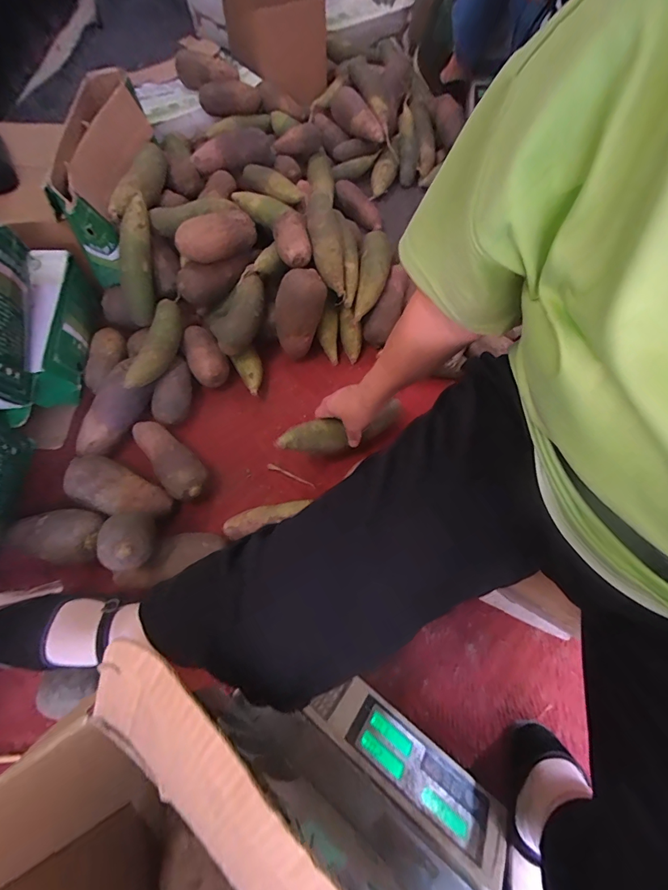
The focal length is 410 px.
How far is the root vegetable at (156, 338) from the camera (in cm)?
73.5
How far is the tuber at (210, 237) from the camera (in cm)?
76.5
